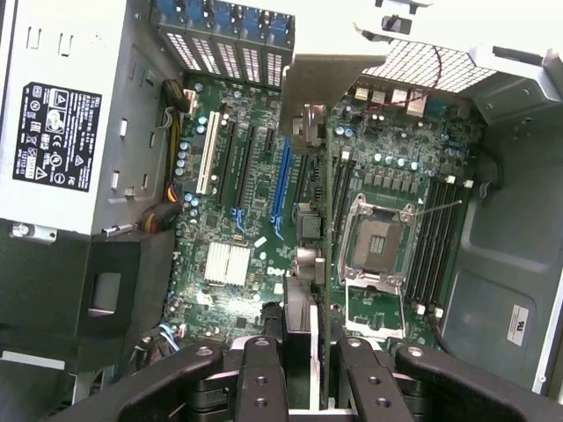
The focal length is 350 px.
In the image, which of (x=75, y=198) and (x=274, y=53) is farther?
(x=274, y=53)

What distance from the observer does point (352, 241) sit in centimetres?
38.0

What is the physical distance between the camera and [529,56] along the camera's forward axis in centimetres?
24.1

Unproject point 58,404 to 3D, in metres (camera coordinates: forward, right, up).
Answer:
(0.357, -0.231, -0.198)

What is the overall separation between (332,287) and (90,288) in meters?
0.239

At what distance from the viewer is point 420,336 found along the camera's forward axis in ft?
1.277

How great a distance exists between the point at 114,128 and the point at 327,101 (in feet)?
0.589

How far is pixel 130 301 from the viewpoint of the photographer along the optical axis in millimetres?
264

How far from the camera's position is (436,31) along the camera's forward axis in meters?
0.222

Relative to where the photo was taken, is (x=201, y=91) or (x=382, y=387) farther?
(x=201, y=91)

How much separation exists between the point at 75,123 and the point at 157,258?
134mm

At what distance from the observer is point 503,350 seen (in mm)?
292

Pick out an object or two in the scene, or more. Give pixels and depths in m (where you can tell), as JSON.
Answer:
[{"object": "gpu", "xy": [303, 236]}, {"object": "CPU socket", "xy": [374, 236], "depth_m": 0.380}]

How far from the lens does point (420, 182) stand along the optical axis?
37.9 cm

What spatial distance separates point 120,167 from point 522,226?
337 millimetres

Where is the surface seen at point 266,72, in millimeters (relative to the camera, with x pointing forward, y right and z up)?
(322, -13, 133)

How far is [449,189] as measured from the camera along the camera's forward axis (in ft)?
1.237

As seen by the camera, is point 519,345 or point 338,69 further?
point 519,345
